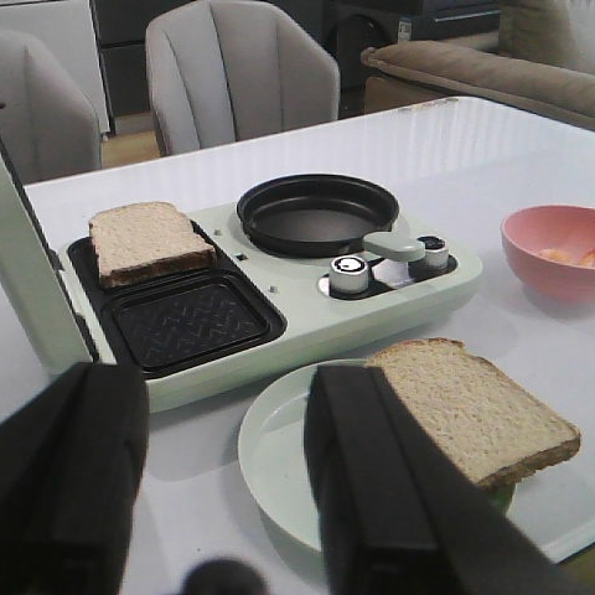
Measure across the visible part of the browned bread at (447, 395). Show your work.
True size ~ 13.5 cm
Edge pixels: (386, 349), (541, 467)
Size in the image = sqrt((541 - 386)**2 + (467 - 349)**2) = 195 px
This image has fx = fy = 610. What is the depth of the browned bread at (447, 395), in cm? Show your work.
Distance from the camera = focal length * true size / size in the image = 610 * 13.5 / 195 = 42.2 cm
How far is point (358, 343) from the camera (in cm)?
50.0
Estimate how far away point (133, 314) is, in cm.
50.8
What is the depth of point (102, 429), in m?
0.097
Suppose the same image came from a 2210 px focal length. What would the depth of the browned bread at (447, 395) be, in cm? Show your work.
Distance from the camera = focal length * true size / size in the image = 2210 * 13.5 / 195 = 153.0 cm
